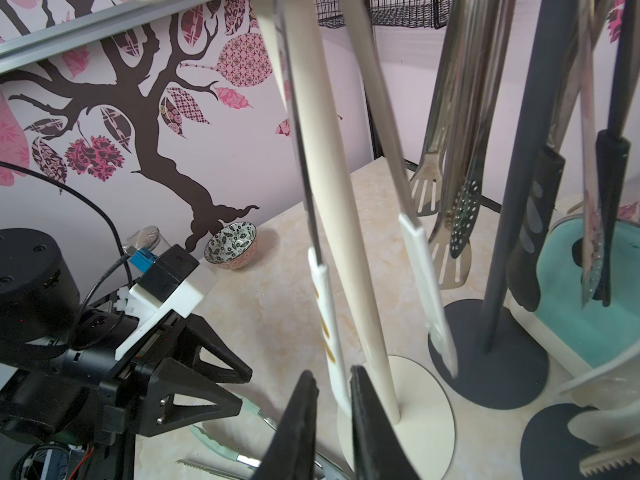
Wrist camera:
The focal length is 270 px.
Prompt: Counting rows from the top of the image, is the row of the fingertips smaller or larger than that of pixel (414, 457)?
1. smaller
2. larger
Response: 1

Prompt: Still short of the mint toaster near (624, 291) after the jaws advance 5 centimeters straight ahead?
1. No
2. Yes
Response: 2

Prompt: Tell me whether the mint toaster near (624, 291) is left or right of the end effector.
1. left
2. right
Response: 2

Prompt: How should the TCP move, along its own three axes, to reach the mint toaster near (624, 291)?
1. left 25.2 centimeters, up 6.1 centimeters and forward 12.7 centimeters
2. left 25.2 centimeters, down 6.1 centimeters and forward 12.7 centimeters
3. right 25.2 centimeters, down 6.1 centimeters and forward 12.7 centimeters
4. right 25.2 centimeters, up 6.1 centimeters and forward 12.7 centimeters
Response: 3

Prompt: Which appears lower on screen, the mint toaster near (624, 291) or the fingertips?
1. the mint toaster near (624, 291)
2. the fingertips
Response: 2

